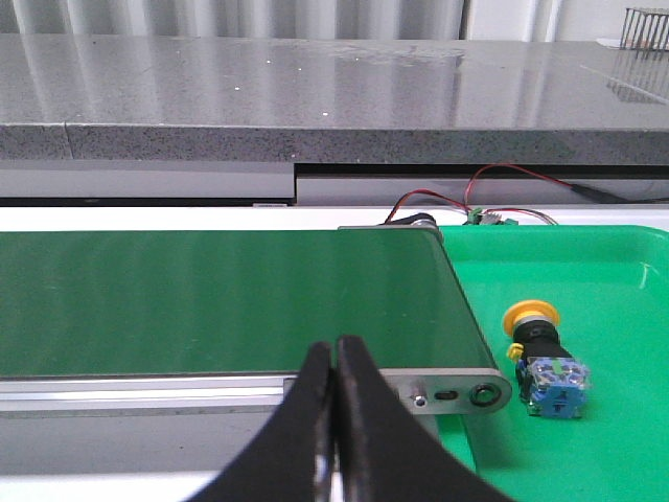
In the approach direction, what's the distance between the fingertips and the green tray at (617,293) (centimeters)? Looks like 29.6 cm.
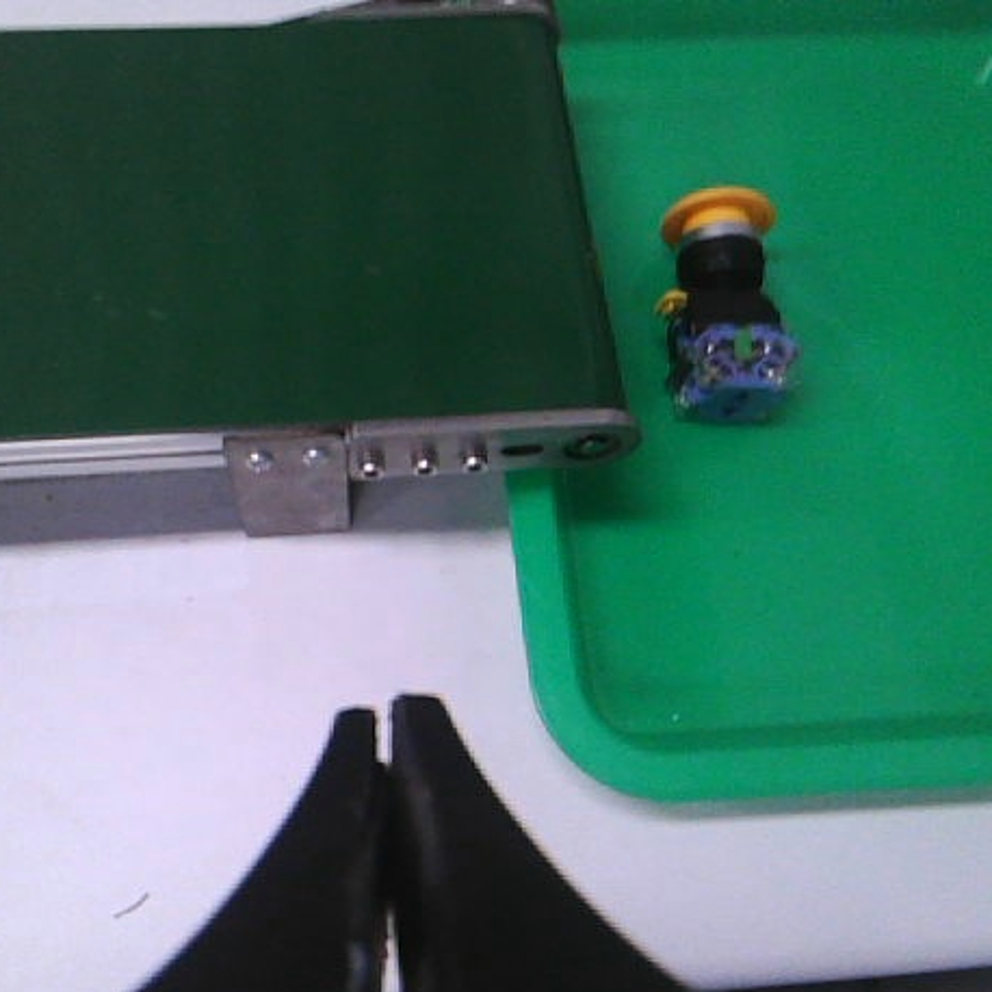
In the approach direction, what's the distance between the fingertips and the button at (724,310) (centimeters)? Looks like 24.8 cm.
